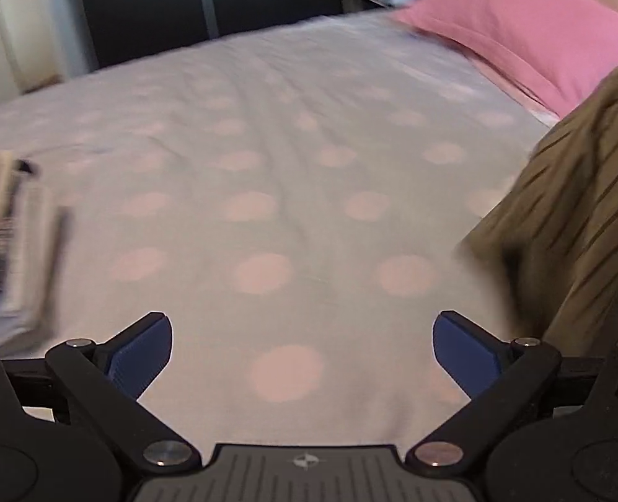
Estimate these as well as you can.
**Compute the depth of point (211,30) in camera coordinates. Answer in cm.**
About 205.0 cm

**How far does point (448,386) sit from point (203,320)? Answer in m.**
About 0.265 m

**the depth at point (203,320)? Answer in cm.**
About 50.4 cm

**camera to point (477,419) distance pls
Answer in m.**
About 0.071 m

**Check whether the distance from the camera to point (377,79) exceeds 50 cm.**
Yep

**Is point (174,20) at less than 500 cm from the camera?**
Yep

